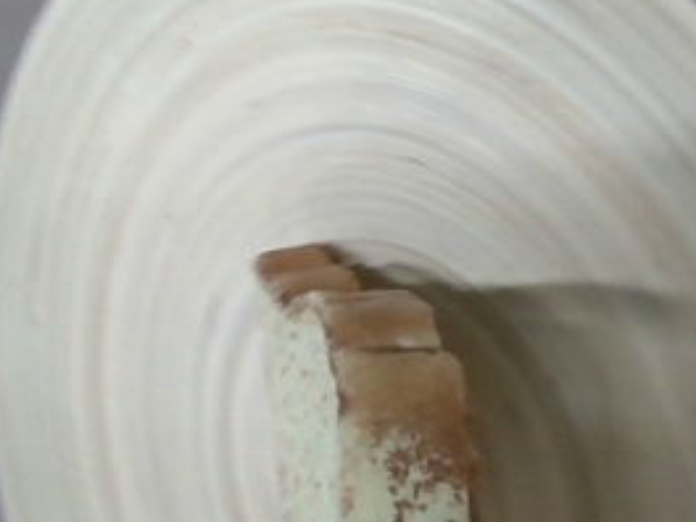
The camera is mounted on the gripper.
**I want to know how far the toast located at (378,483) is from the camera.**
123mm.

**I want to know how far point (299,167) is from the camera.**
251mm.

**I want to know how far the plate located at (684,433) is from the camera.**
186mm.

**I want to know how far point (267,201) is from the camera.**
262mm.

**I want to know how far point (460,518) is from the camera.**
123mm.

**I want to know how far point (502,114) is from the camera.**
199mm.

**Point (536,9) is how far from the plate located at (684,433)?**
83mm.

